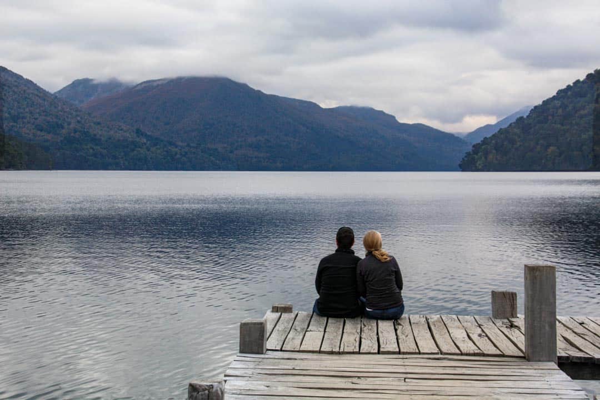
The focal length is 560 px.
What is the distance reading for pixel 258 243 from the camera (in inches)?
1491

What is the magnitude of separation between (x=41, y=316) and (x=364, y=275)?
12547 millimetres

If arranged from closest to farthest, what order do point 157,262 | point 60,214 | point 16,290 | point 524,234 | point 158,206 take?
point 16,290 < point 157,262 < point 524,234 < point 60,214 < point 158,206

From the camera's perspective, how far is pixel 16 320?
18.1 metres

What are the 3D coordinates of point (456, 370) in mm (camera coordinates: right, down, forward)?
(2410, 2633, 8703)

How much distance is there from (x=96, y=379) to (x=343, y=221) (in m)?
40.7

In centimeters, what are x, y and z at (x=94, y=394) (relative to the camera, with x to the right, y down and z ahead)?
(-453, 430, 1247)

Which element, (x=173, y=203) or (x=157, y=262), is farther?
(x=173, y=203)

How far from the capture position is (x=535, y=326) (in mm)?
9062

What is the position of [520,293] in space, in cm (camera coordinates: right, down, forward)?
(876, 372, 2245)

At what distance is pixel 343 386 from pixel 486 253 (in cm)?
2824

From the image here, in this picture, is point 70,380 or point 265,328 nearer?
point 265,328

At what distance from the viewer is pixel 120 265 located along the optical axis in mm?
28781

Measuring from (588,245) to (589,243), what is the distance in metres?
1.44

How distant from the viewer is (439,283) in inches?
979

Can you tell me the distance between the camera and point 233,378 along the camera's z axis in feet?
27.3

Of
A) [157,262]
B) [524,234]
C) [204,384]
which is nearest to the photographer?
[204,384]

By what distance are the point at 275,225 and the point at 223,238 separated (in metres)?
9.08

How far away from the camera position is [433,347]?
970 cm

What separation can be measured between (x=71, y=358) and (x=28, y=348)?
1680mm

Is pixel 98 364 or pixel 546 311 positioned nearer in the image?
pixel 546 311

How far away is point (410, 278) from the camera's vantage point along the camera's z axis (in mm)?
26141

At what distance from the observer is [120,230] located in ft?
145
